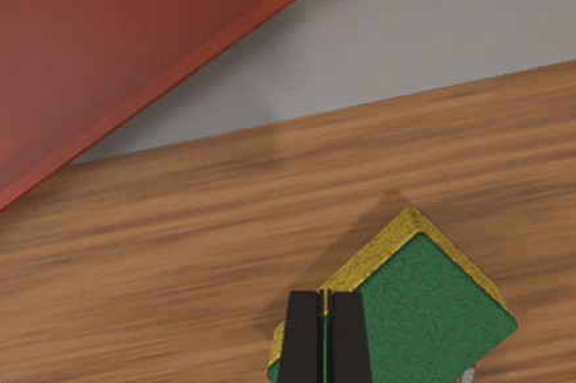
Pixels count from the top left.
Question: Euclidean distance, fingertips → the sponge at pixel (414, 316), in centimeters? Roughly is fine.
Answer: 9 centimeters

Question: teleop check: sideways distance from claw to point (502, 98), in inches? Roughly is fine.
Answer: right 3 inches

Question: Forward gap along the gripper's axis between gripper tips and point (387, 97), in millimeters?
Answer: 109 millimeters

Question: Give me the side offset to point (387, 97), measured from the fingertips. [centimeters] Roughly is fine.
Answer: right 3 centimeters

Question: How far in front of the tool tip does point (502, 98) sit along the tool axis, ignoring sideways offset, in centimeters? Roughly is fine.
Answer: 11 centimeters

